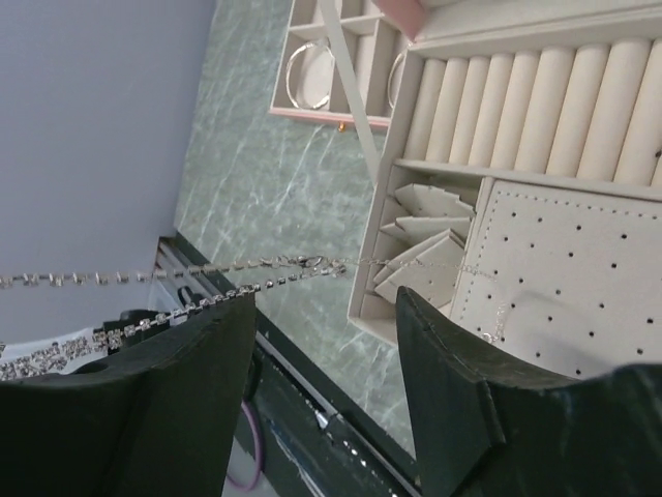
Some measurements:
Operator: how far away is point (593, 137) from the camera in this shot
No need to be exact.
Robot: 0.17 m
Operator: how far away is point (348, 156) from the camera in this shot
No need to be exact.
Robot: 0.39 m
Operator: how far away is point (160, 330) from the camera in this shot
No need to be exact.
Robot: 0.46 m
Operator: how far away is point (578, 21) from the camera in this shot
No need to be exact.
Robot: 0.17 m
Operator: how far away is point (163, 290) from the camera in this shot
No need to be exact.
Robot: 0.72 m
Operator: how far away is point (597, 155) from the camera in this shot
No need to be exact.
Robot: 0.17 m
